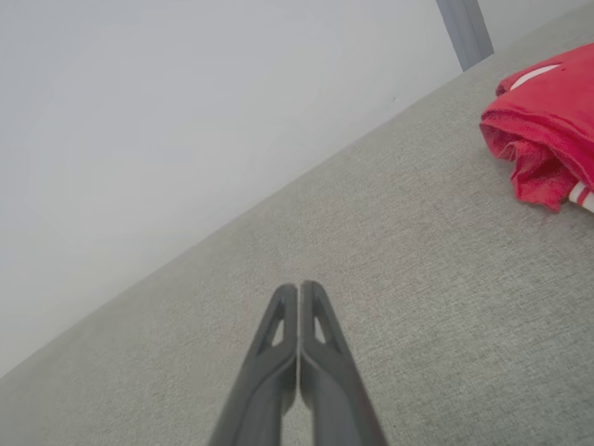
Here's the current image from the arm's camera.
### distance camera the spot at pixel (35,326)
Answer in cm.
Approximately 61.7 centimetres

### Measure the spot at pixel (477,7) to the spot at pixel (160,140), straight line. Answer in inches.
Approximately 19.4 inches

